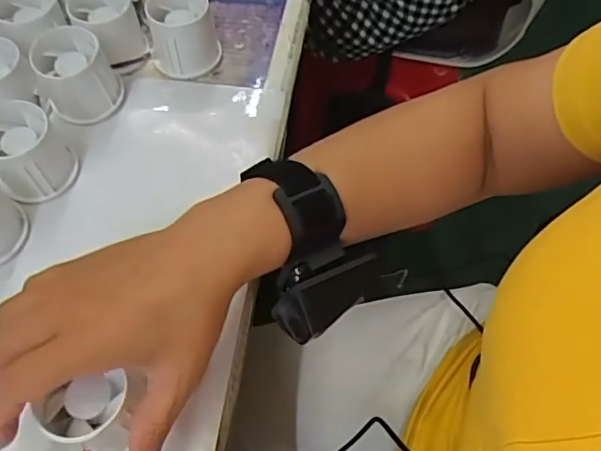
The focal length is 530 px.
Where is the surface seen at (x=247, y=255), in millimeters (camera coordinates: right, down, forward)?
(-27, 16, 271)

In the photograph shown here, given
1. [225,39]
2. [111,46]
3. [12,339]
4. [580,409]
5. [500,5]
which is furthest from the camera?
[500,5]

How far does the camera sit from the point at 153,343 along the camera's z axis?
25.1 centimetres

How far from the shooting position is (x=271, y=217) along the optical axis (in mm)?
277

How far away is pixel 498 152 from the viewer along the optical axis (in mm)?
333

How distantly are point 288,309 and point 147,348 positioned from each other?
78mm

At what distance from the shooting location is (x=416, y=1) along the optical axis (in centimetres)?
76.4

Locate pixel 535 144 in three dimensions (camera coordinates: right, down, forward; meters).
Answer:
(0.141, -0.048, 0.325)

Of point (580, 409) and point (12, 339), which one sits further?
point (12, 339)

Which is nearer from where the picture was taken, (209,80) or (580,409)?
(580,409)

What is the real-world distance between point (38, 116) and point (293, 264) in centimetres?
22.7

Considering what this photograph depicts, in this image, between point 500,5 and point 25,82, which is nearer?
point 25,82

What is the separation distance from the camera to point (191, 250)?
26.4cm

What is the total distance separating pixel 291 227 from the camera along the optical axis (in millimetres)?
285

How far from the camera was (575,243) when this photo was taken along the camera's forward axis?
0.738 feet

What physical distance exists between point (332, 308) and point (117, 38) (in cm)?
29.2

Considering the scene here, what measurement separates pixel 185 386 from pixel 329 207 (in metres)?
0.121

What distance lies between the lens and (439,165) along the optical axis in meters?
0.330

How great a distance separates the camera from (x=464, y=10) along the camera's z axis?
0.825 m

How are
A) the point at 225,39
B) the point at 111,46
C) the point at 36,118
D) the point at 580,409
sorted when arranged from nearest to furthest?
the point at 580,409 → the point at 36,118 → the point at 111,46 → the point at 225,39

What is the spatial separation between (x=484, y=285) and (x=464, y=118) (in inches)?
9.72

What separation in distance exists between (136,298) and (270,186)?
9.1 cm

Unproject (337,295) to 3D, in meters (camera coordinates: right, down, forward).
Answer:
(0.021, 0.040, 0.300)
